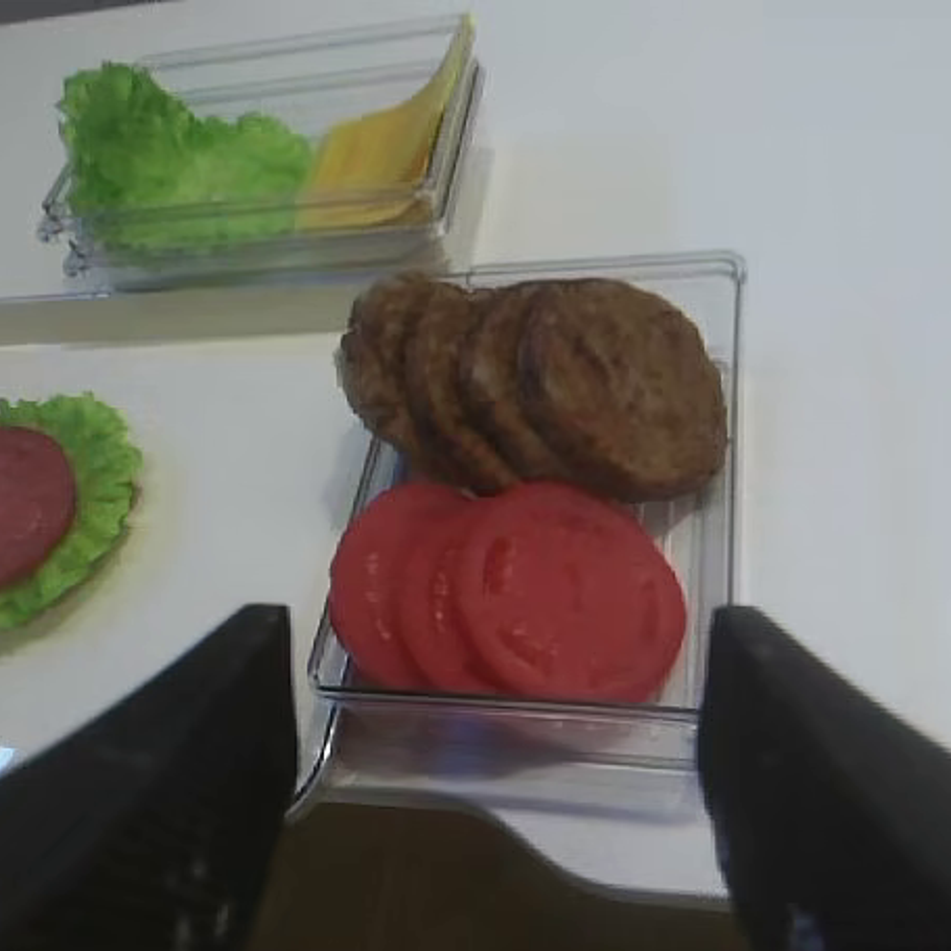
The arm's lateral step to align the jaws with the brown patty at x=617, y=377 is 4.4 cm to the right.
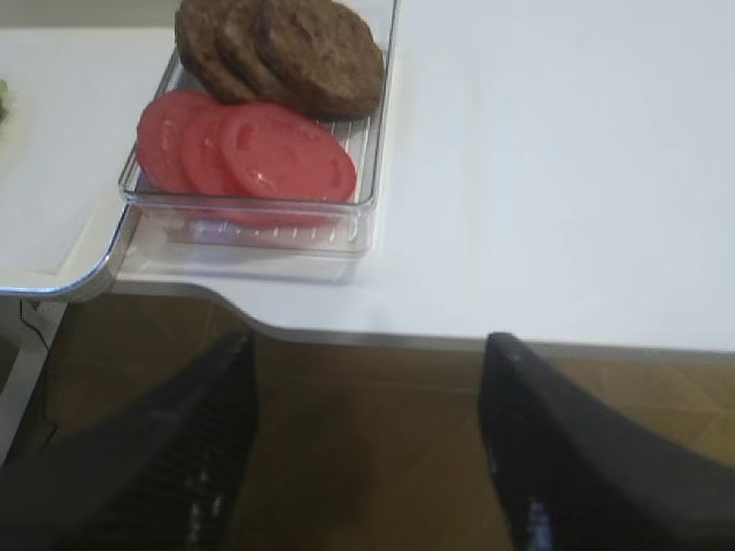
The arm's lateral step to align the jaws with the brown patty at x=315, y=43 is 3.1 cm to the left.
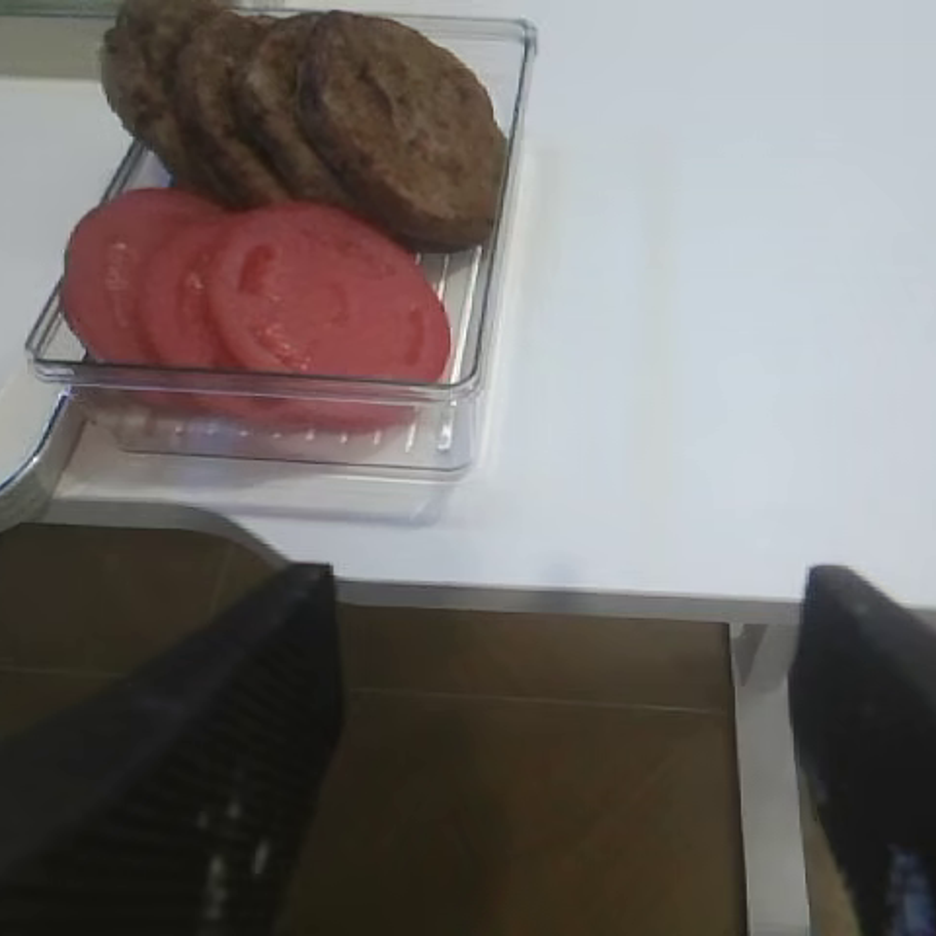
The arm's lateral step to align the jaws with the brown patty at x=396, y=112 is 6.1 cm to the left.
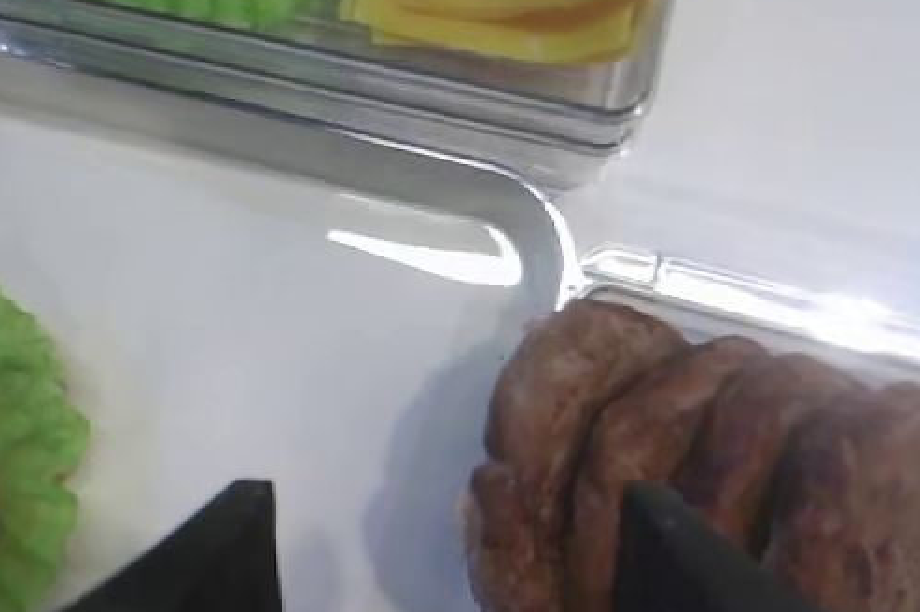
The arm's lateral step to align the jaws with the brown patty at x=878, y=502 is 9.6 cm to the right.
